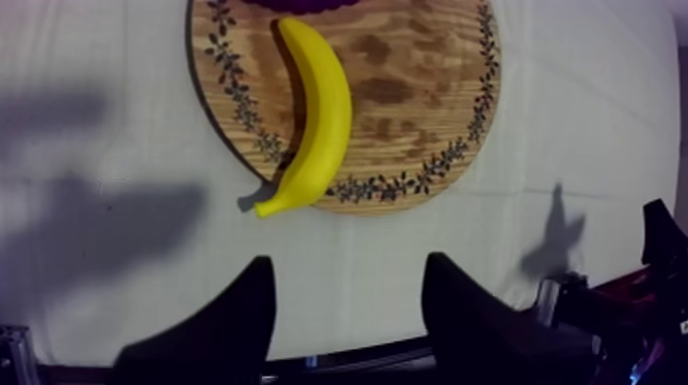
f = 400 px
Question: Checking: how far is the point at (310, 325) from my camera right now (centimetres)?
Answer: 34.9 centimetres.

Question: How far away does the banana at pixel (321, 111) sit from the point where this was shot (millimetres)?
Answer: 302 millimetres.

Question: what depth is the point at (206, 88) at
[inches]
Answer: 11.3 inches.

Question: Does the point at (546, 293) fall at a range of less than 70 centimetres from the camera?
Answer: Yes.

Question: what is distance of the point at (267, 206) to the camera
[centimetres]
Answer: 29.6 centimetres.

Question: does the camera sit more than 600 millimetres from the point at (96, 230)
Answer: No.

